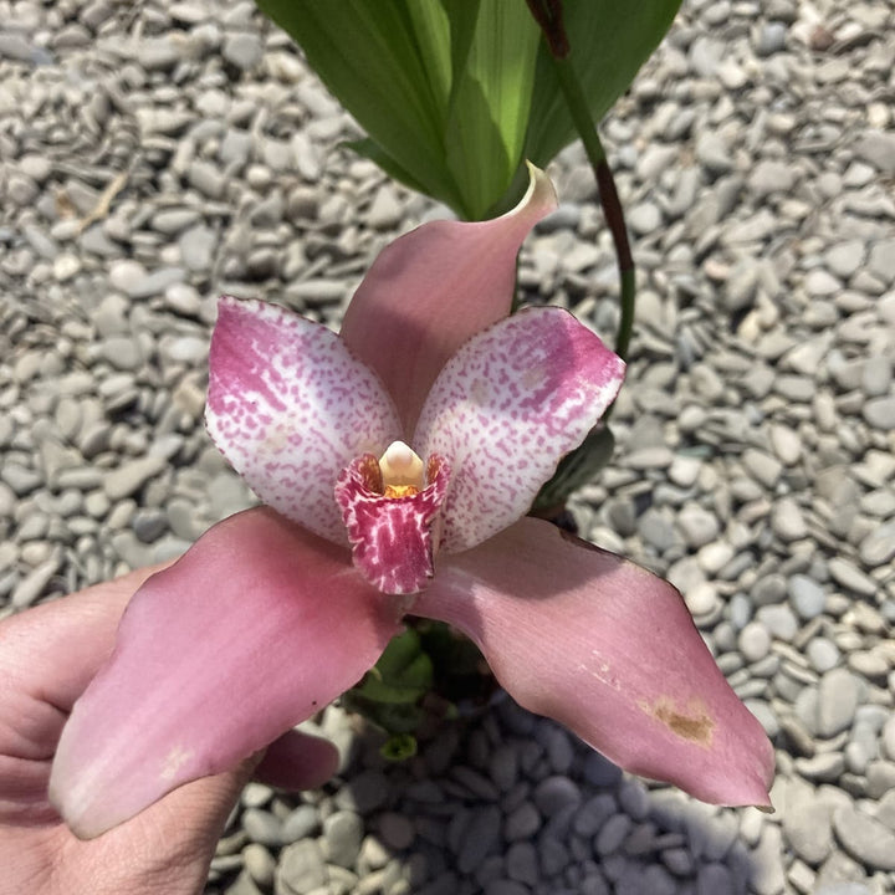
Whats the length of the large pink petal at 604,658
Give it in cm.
6.8

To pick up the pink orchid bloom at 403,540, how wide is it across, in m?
0.119

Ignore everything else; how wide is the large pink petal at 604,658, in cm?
3.1

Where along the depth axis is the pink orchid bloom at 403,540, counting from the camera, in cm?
27.0

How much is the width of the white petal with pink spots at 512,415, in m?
0.027

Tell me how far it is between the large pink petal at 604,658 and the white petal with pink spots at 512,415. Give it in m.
0.047

